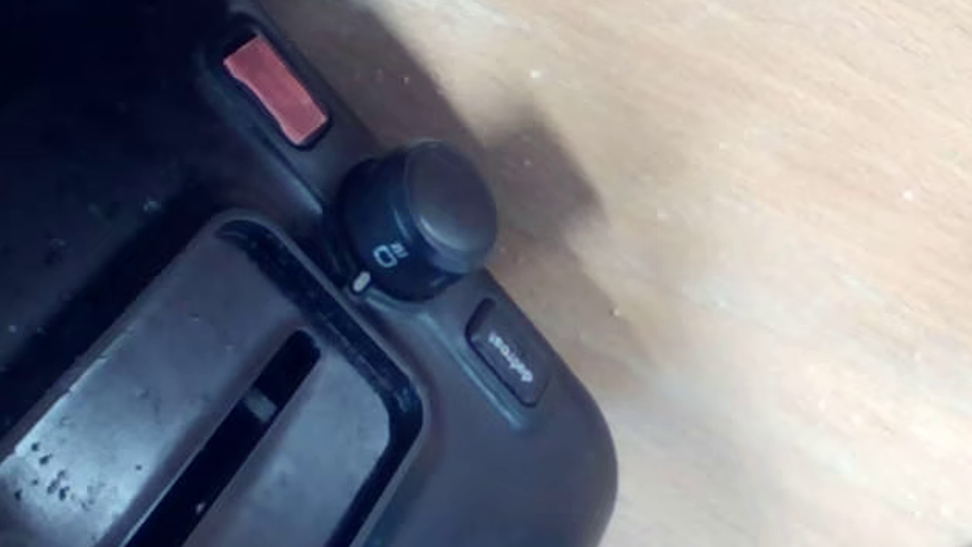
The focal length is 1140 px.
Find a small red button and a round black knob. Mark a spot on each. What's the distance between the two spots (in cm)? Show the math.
Small red button: pixel (276, 90), depth ≈ 27.9 cm
Round black knob: pixel (419, 217), depth ≈ 27.6 cm
Offset in the image plane ≈ 4.6 cm
Depth offset = 27.9 - 27.6 = 0.3 cm
Straight-line distance = √(offset in the image plane² + depth offset²) = √(4.6² + 0.3²) = 4.6 cm
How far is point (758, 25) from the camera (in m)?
0.278
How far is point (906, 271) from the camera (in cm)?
30.7
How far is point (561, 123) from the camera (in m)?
0.320
